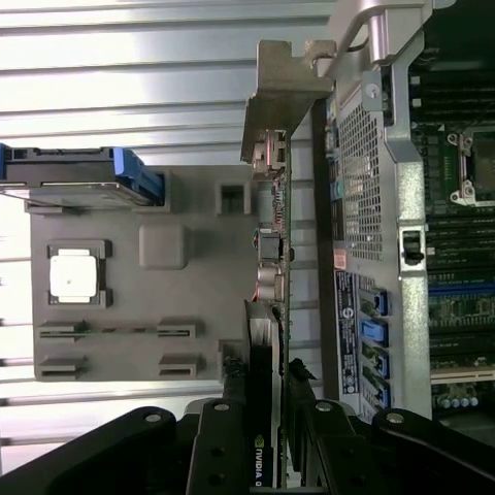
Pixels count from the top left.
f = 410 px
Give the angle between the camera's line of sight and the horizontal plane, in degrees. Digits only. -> 89
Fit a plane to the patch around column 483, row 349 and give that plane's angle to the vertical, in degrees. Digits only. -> 84
